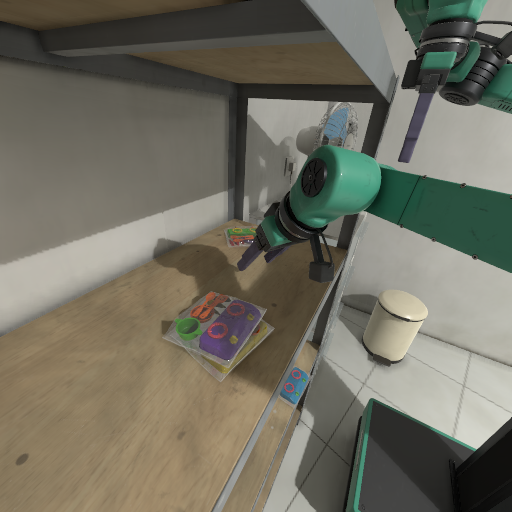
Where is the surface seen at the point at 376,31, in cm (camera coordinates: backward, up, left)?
(-22.3, 20.5, -11.0)

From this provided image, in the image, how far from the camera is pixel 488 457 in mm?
673

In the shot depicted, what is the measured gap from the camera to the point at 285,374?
1.168 feet

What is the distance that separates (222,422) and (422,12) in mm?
662

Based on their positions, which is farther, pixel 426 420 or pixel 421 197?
pixel 426 420

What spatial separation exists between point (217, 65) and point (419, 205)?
0.429 m

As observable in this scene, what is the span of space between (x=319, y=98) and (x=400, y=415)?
1.138 metres

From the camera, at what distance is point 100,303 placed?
17.50 inches

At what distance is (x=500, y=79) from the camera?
0.505 metres

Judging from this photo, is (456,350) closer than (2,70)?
No

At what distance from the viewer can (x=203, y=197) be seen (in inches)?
27.23

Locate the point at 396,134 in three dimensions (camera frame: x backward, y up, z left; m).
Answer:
(-1.299, 0.647, -0.748)

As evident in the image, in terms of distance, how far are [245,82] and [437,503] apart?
1.329 m

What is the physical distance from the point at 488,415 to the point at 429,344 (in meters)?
0.435

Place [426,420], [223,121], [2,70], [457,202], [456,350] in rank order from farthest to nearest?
[456,350]
[426,420]
[223,121]
[2,70]
[457,202]

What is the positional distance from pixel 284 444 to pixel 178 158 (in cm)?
108.7

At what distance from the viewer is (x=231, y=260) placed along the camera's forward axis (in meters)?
0.607

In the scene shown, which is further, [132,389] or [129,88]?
[129,88]

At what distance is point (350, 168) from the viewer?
0.236m

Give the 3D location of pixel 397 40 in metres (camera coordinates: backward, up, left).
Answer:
(-1.154, 1.020, -0.669)

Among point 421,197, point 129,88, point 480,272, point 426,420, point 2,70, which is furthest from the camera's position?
point 480,272

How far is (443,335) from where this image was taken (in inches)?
63.01

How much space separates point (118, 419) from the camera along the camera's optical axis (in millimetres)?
282
